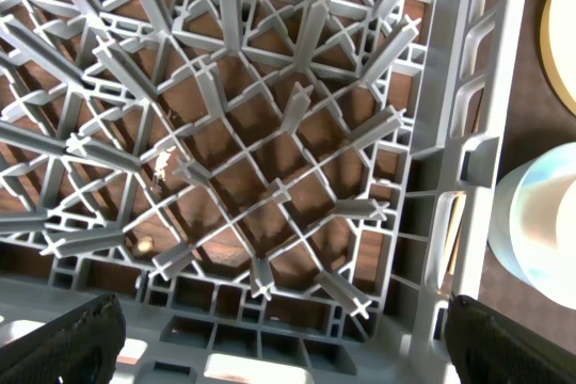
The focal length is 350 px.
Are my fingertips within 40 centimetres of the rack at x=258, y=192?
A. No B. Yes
B
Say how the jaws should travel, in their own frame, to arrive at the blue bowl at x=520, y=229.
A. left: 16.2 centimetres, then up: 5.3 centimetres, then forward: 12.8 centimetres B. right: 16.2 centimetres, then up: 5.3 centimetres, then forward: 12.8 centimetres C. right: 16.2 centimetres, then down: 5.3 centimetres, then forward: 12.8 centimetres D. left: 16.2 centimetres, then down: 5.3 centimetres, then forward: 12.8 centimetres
C
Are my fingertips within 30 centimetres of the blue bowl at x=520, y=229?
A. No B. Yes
B
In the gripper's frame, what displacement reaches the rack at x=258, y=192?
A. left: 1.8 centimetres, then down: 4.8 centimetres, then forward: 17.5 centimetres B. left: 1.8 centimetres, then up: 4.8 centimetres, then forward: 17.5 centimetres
A
